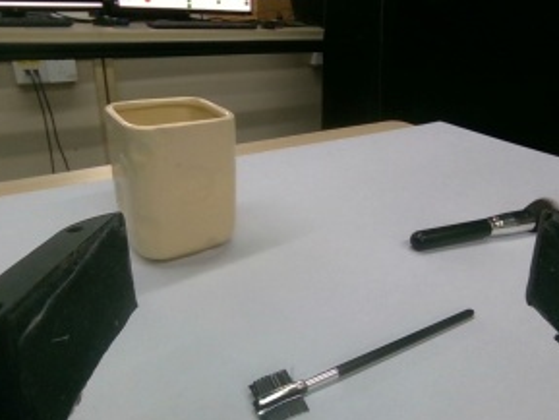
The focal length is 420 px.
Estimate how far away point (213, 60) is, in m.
1.617
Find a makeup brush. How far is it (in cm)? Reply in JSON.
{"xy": [277, 391], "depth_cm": 21.8}
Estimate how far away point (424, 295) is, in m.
0.304
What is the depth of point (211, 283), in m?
0.305
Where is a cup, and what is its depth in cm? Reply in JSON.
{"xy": [169, 134], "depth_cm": 28.1}
